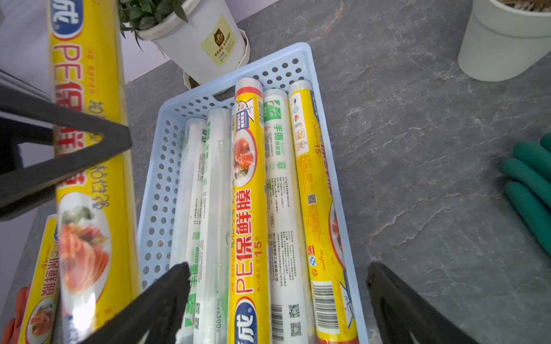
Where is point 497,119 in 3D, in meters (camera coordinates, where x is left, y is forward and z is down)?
(-0.247, 0.214, -0.050)

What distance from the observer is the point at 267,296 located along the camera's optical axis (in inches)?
7.09

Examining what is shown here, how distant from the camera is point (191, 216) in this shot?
0.274 metres

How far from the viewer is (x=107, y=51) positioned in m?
0.136

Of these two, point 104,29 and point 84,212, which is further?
point 104,29

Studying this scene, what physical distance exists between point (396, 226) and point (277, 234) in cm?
13.4

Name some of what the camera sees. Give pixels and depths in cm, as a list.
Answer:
- light-blue basket (155, 167): 28.3 cm
- potted plant (203, 38): 31.5 cm

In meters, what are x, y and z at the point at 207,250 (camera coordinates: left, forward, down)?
(0.085, 0.240, 0.095)

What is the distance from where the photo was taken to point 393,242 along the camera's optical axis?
213mm

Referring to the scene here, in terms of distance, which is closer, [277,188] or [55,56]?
[55,56]

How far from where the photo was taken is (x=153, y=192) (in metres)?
0.272

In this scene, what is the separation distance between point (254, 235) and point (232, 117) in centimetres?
18.4

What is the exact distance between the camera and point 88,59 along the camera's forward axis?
0.127m

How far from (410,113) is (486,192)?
0.112 meters

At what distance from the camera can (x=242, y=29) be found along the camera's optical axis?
1.445 feet

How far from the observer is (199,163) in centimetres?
30.5

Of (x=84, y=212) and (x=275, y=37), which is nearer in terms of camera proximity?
(x=84, y=212)

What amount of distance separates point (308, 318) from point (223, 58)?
388mm
